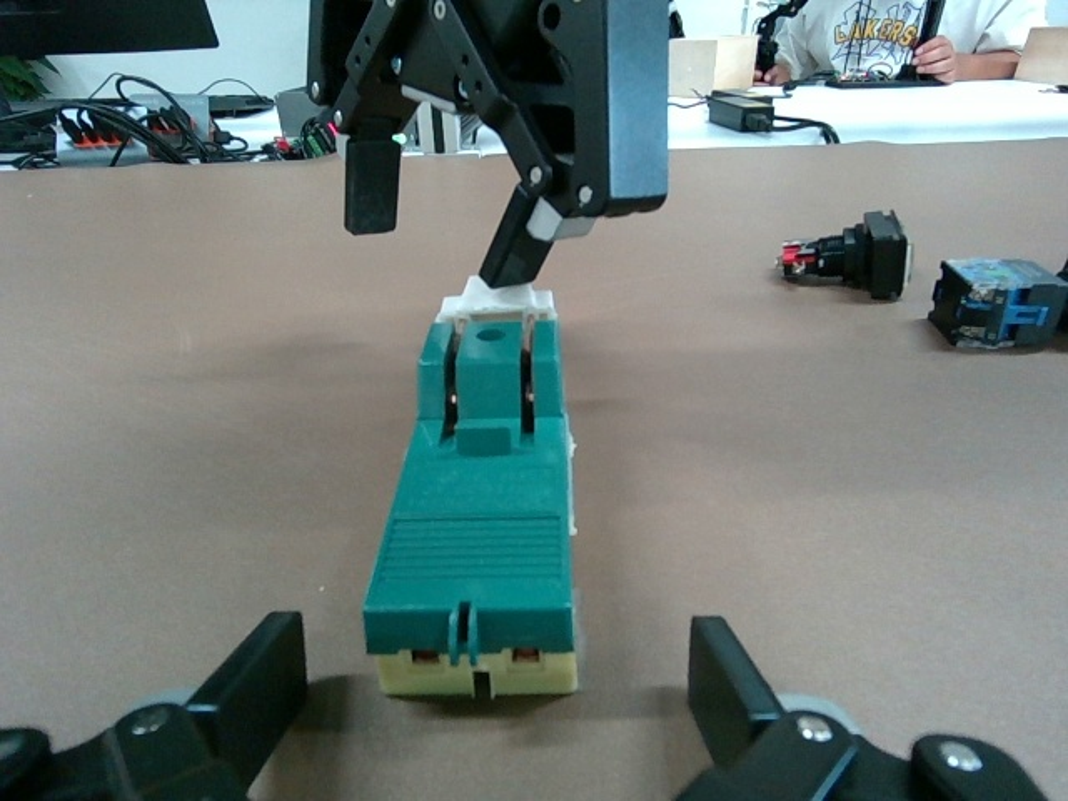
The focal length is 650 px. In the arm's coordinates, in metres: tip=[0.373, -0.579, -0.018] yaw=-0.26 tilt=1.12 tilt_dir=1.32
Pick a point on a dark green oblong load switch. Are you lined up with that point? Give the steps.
Dark green oblong load switch: pixel (474, 533)
Spot straight below the gripper: (498, 652)
Gap right in the image ≈ -0.003 m
Gap up in the image ≈ 0.001 m
Image right, in the arm's axes = (cos(yaw), sin(yaw)) = (cos(-0.26), sin(-0.26)) = (0.966, -0.257)
Image up, in the arm's axes = (-sin(yaw), cos(yaw)) = (0.257, 0.966)
Move = gap right * image right + gap up * image up = -0.003 * (0.966, -0.257) + 0.001 * (0.257, 0.966) = (-0.003, 0.002) m
New position = tip + move = (0.373, -0.579) + (-0.003, 0.002) = (0.370, -0.577) m
Distance to move = sqrt((-0.003)^2 + 0.002^2) = 0.004 m
Lined up (within 0.02 m)? 0.004 < 0.02, so yes
